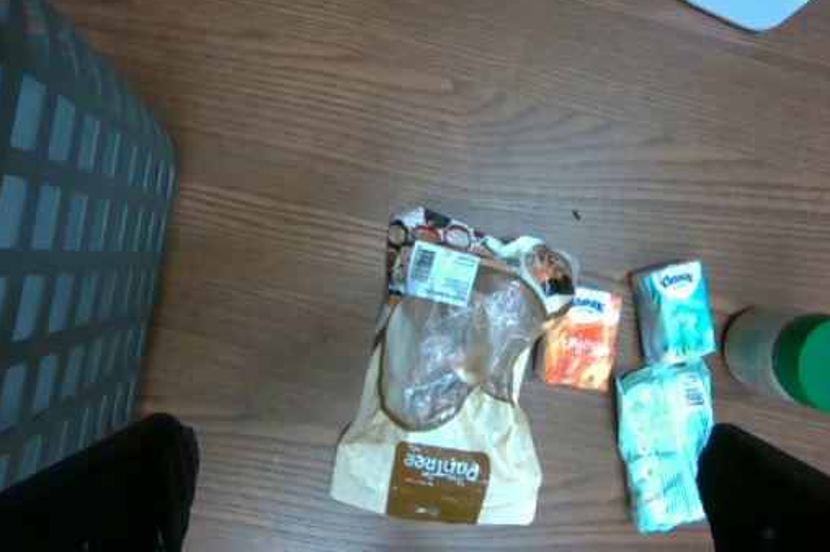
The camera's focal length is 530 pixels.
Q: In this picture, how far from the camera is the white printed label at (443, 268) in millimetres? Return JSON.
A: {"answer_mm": 379}
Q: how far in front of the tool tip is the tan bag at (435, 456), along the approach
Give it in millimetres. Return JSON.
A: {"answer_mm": 205}
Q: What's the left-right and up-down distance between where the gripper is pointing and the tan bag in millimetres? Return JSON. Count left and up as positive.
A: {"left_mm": 6, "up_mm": -218}
